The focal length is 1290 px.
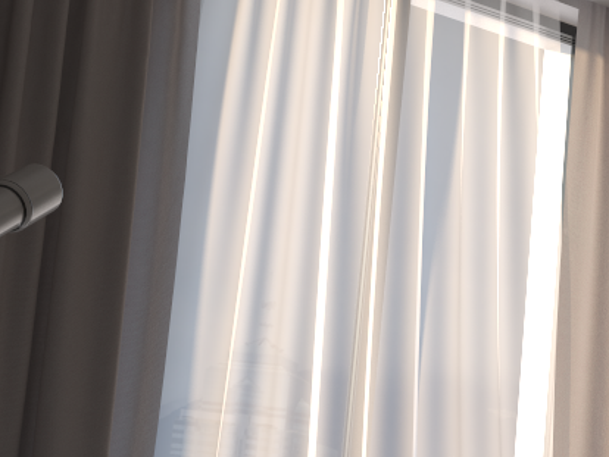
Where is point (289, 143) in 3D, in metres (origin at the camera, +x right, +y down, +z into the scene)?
(-0.04, -0.25, 3.87)

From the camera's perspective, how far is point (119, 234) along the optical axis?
136 inches

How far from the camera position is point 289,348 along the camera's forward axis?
3.83 m

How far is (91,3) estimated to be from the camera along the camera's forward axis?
11.5 feet

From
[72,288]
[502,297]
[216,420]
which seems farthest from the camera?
[502,297]

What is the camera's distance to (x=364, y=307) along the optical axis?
3914mm

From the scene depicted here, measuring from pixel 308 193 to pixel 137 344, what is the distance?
747mm

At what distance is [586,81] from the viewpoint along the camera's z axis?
14.8 ft

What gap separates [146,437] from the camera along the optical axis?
11.4 feet

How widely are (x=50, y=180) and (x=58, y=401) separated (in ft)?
2.12

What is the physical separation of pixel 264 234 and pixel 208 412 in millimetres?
557

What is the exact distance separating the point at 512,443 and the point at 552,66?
131 cm

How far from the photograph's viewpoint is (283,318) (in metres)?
3.82

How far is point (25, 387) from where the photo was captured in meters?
3.30

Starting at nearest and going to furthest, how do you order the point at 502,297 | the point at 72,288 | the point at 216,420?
the point at 72,288 < the point at 216,420 < the point at 502,297

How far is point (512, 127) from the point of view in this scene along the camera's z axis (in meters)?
4.38

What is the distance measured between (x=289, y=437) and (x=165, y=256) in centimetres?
66

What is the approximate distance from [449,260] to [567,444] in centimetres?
78

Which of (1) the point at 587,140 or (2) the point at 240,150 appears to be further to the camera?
(1) the point at 587,140

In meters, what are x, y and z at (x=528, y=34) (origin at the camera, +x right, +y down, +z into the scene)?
(0.77, -0.67, 4.41)

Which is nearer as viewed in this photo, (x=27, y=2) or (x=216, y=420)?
(x=27, y=2)

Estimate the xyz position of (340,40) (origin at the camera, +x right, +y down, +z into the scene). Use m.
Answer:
(0.11, -0.58, 3.97)
